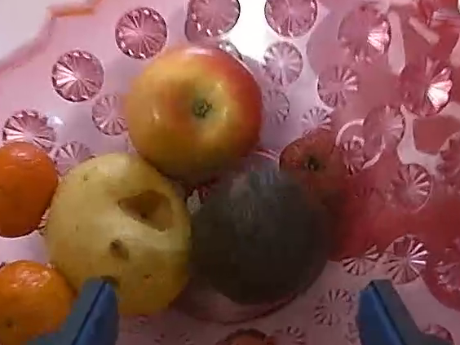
1. Suppose a caption reads 'the small red fruit @ [304, 161] appears on the right side of the yellow pear'. Is the caption in error?
no
2. Told to pick the object farther right in the photo, which should the robot choose: the yellow pear or the apple?
the apple
3. In standard pixel coordinates, does the apple have a smaller x-coordinate than the small red fruit @ [304, 161]?
yes
4. If y grows downward from the top of the photo, does the yellow pear have a smaller y than the apple?
no
